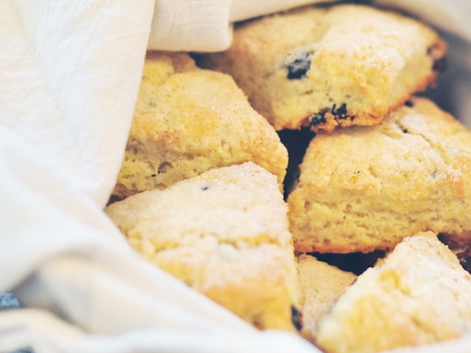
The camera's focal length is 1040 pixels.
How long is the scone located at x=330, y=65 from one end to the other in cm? 8.5 cm
